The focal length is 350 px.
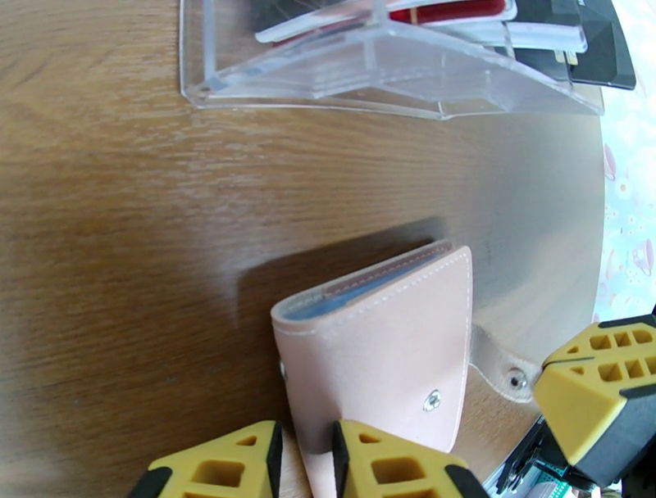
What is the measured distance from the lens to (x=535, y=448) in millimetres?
304

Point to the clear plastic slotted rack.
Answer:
(384, 73)

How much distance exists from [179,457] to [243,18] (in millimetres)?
105

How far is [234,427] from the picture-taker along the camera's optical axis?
0.087 metres

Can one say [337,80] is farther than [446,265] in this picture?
No

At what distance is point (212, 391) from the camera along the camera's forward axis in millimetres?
82

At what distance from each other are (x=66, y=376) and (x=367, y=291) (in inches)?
3.11

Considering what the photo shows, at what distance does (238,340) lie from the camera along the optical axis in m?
0.084

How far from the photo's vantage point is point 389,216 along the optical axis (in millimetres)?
105

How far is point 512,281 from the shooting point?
0.546ft

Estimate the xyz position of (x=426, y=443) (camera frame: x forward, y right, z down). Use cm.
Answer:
(12.0, 4.7, 7.5)

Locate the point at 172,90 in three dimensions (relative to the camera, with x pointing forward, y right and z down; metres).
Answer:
(0.065, -0.031, -0.037)

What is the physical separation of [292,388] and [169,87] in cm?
7.9

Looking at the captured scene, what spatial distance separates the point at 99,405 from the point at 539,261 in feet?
0.787

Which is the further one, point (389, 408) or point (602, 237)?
point (602, 237)

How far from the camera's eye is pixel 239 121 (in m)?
0.075

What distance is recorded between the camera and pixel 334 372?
8.1 centimetres

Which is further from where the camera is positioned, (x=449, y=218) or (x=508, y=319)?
(x=508, y=319)
